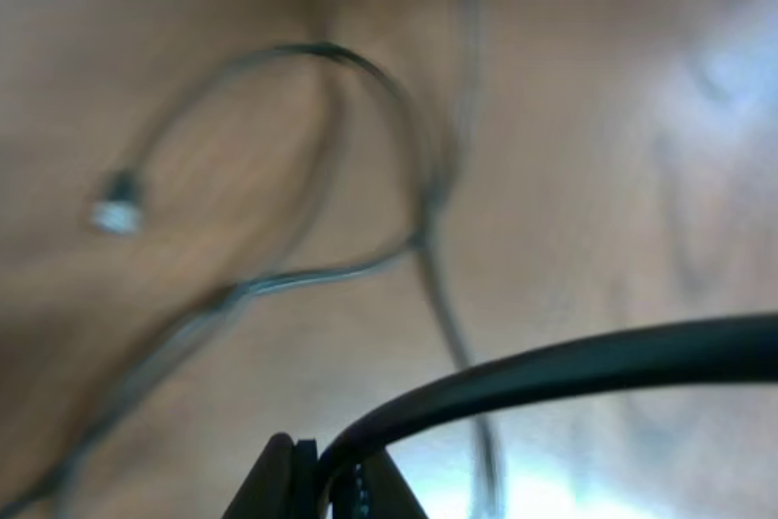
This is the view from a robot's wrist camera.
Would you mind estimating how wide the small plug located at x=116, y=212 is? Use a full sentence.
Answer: Width-wise, the small plug located at x=116, y=212 comes in at 2.1 cm.
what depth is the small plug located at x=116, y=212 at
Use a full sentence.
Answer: Along the camera's viewing axis, the small plug located at x=116, y=212 is 24.5 cm out.
